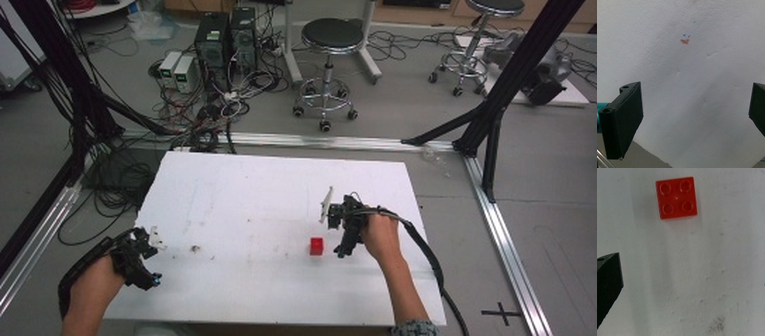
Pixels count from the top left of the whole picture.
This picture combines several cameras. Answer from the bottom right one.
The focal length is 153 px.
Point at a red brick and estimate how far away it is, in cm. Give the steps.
Position in the image: (676, 198)
Edges: (674, 179), (679, 217)
Size in the image = √((679 - 674)² + (217 - 179)²) = 38 px
Real size ≈ 3.0 cm
Depth = focal length × real size / size in the image = 153 × 3.0 / 38 = 12.1 cm
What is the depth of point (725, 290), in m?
0.166
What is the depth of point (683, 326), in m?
0.171
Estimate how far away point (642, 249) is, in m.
0.158
